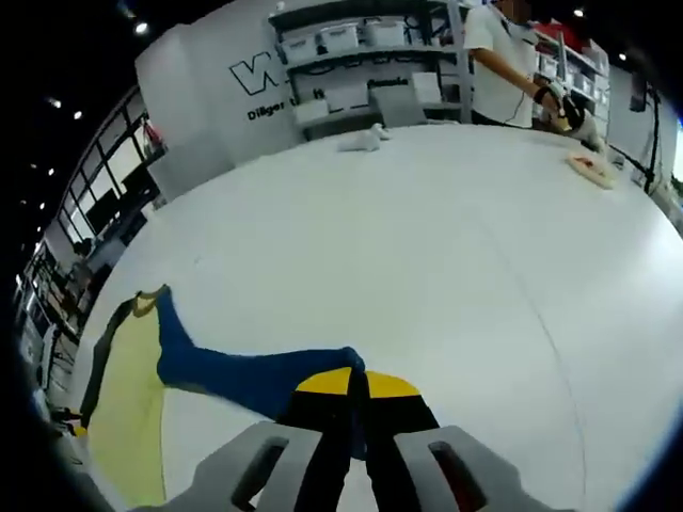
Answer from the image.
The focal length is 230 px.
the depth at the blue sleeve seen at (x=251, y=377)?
It's roughly 184 mm from the lens.
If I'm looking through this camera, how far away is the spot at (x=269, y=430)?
Somewhere near 53 mm.
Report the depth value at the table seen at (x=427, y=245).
I'd estimate 284 mm.
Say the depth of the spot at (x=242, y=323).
Maybe 251 mm.
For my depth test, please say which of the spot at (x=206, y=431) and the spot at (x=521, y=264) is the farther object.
My answer is the spot at (x=521, y=264).
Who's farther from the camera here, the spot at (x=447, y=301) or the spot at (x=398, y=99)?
Farther: the spot at (x=398, y=99)
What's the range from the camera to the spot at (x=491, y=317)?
Depth: 198 mm.
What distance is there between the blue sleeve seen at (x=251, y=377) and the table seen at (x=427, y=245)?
Roughly 257 mm in a straight line.
